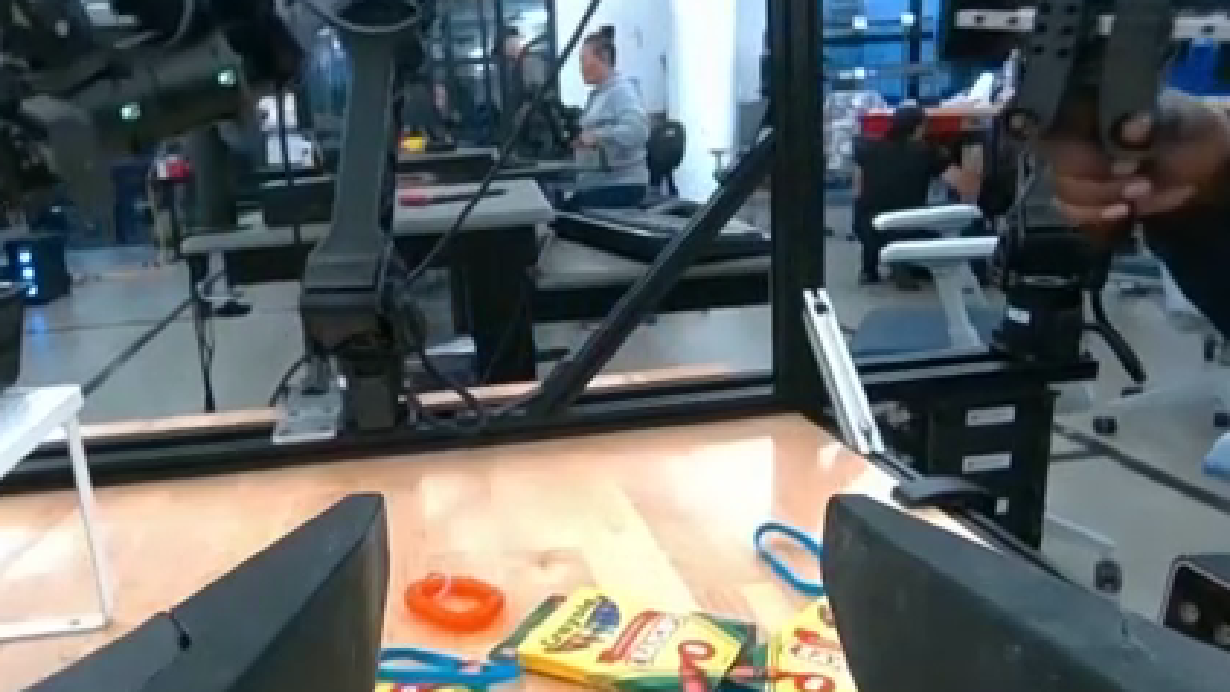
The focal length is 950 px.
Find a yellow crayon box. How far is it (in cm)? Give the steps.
Location: (603, 641)
Opposite edges: (525, 625), (727, 669)
Size in pixels = sqrt((727 - 525)^2 + (669 - 625)^2) = 207 px
Real size ≈ 10.3 cm
Distance = focal length * real size / size in pixels = 950 * 10.3 / 207 = 47.3 cm
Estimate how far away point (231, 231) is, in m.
1.192
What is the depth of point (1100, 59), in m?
0.418
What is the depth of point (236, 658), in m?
0.067
